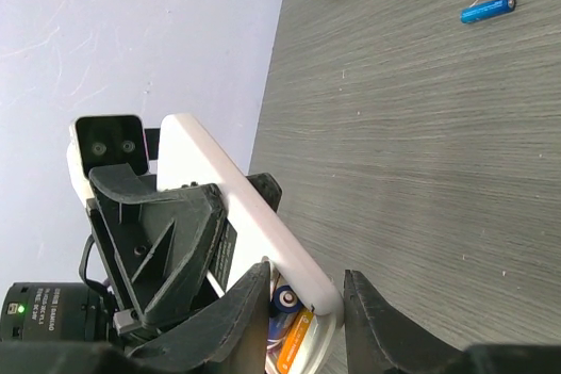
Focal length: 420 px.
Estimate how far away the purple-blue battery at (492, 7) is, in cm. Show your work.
True size ≈ 4.0 cm
Edge pixels: (461, 18), (515, 1)
Apparent size = √((515 - 461)² + (18 - 1)²) = 57 px
Depth = focal length · true size / apparent size = 420 · 4.0 / 57 = 29.5 cm
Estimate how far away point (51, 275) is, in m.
0.650
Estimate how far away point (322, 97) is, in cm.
51.3
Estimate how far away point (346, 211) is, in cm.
43.8
